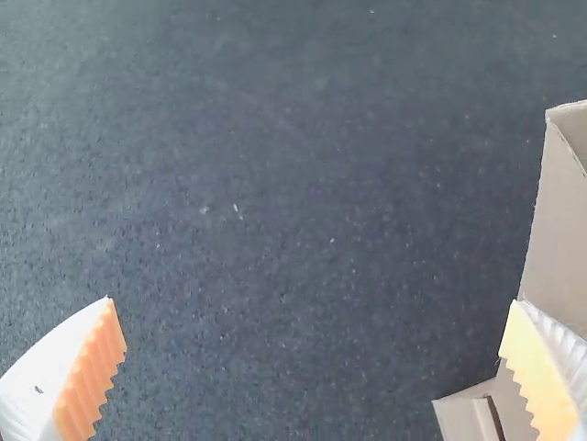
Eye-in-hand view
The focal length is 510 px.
Which of the point at (48, 64) and the point at (334, 330) is the camera farther from?

the point at (48, 64)

Could you estimate how far the point at (389, 137) is from the camera (cm)?

32.2 centimeters

So how far is the point at (145, 265) from the point at (364, 346) (cm)?

14.0 centimeters

Camera-to-point at (75, 403) range (cm)?

9.2 centimeters

Estimate the distance between the camera and the point at (364, 346). Use cm.

27.8 centimeters

Along the viewing direction, how far away is the point at (145, 265) (cm)?

29.4 centimeters

Distance between the point at (334, 330) and the point at (48, 64) please
Use cm.

32.0 centimeters

